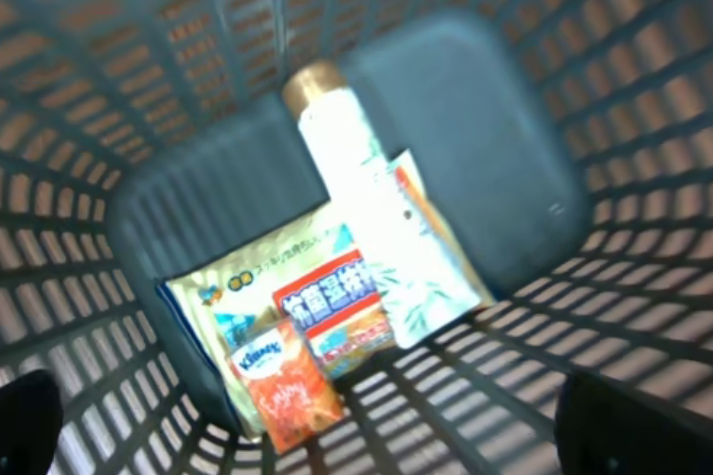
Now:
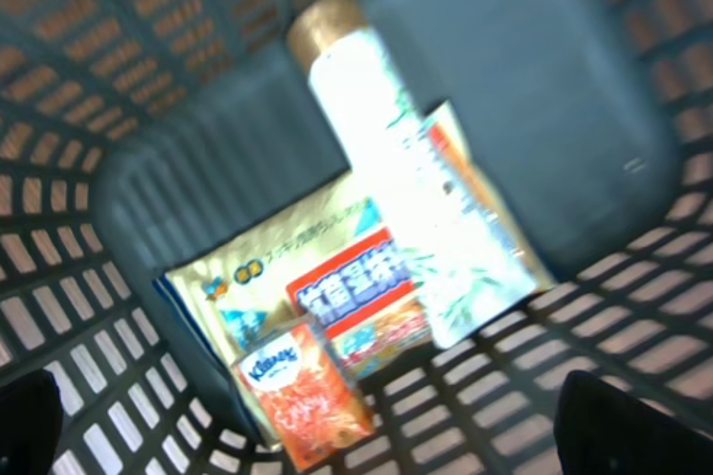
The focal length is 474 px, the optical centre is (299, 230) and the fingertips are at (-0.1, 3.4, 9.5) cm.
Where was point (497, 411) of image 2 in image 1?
[447, 395]
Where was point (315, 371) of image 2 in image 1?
[296, 362]
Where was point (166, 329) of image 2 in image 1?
[163, 331]
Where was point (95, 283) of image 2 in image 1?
[100, 286]
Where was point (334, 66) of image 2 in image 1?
[320, 115]
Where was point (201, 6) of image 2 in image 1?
[222, 61]
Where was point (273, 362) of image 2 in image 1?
[261, 354]
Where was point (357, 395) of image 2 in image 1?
[331, 387]
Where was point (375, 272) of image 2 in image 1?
[348, 284]
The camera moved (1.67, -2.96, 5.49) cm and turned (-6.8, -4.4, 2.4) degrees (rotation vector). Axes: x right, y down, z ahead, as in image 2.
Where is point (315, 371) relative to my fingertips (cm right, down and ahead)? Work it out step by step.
Same point in image 1: (296, 362)
Lens distortion: small
With the camera's turn undone = (296, 362) rotated by (6.8, 4.4, -2.4) degrees = (336, 303)
Shift in y = 303 − 371 = -68 px
Pixels from centre = 303 − 230 = 73 px
Depth = (focal length × move down − pixels from centre × move ahead) ÷ shift = (474 × (-2.96) − 73 × 5.49) ÷ (-68) = (-1403.04 − 400.77) ÷ (-68) = -1803.81 ÷ (-68) = 26.5 cm
Right of the camera = (x − centre x) × depth ÷ focal length = (315 − 299) × 26.5 ÷ 474 = 0.9 cm
Down from the camera = (y − centre y) × depth ÷ focal length = (371 − 230) × 26.5 ÷ 474 = 7.9 cm
From the fingertips = (right, down, depth) − fingertips = (0.9, 7.9, 26.5) − (-0.1, 3.4, 9.5) = (1.0, 4.5, 17.0) cm
Is that point where the fingertips would close? no
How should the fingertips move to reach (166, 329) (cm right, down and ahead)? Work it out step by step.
Same point in image 1: (163, 331)
Lens distortion: small
With the camera's turn undone = (163, 331) rotated by (6.8, 4.4, -2.4) degrees = (207, 277)
Shift in y = 277 − 329 = -52 px
Pixels from centre = 277 − 230 = 47 px
Depth = (focal length × move down − pixels from centre × move ahead) ÷ shift = (474 × (-2.96) − 47 × 5.49) ÷ (-52) = (-1403.04 − 258.03) ÷ (-52) = -1661.07 ÷ (-52) = 31.9 cm
Right of the camera = (x − centre x) × depth ÷ focal length = (166 − 299) × 31.9 ÷ 474 = -9.0 cm
Down from the camera = (y − centre y) × depth ÷ focal length = (329 − 230) × 31.9 ÷ 474 = 6.7 cm
From the fingertips = (right, down, depth) − fingertips = (-9.0, 6.7, 31.9) − (-0.1, 3.4, 9.5) = (-8.9, 3.3, 22.4) cm
Is that point where the fingertips would close? no
